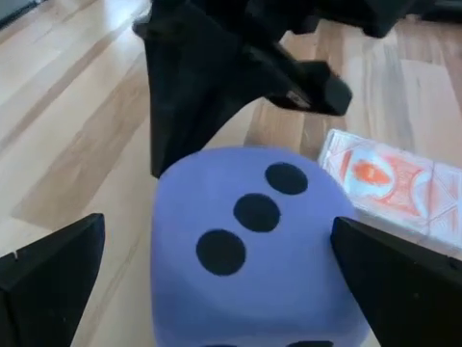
- After turning the image 90 degrees counterclockwise, is the pink-backed card deck below or above the die seen at [253, 252]?
- Above.
- On a slide of this picture viewed from its printed side, which way from the die seen at [253, 252] is the pink-backed card deck, right or left?
- Right.
- Compared with the die seen at [253, 252], does the pink-backed card deck need the focus ring turned more toward infinity?
- Yes.
- If the gripper traveled in a straight line from the camera to each object, which trip would be longer, the die seen at [253, 252] or the pink-backed card deck?
- The pink-backed card deck.
